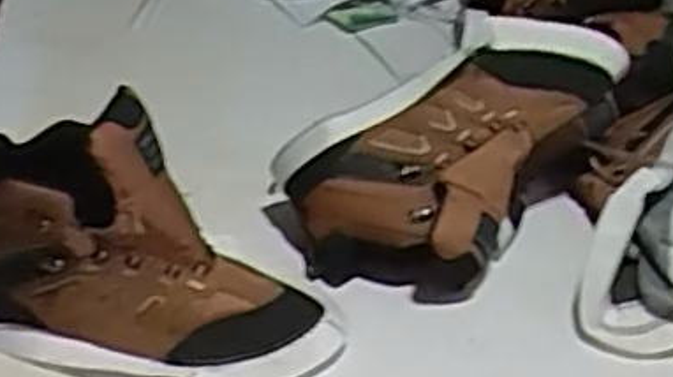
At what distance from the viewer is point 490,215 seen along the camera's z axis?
0.828 metres

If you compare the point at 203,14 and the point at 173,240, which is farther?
the point at 203,14

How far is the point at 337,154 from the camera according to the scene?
845mm

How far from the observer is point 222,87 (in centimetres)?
130.2

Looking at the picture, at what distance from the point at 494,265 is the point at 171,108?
23.48 inches

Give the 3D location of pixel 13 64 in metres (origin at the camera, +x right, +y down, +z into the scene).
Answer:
(-0.389, -0.149, 1.296)

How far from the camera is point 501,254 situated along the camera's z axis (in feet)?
2.931

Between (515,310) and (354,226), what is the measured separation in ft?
0.477

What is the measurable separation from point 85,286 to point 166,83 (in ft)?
1.935

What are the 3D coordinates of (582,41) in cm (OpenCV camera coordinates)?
(20.4, -12.2, 88.0)

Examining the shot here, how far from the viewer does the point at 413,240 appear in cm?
83.2

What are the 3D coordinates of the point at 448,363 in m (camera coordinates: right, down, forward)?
(0.084, 0.132, 0.791)

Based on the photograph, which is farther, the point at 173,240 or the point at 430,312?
the point at 430,312

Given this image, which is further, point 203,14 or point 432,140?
point 203,14

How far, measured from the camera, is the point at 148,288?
29.73 inches

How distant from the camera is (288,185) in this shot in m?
0.875

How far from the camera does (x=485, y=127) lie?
84.1 centimetres

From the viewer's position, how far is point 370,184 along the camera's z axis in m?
0.835

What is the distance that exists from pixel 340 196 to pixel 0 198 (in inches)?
10.08

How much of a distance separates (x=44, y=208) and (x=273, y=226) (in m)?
0.245

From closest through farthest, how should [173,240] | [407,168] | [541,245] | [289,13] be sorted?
[173,240]
[407,168]
[541,245]
[289,13]

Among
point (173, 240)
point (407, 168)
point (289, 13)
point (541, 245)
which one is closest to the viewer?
point (173, 240)

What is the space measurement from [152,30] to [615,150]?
1.912ft
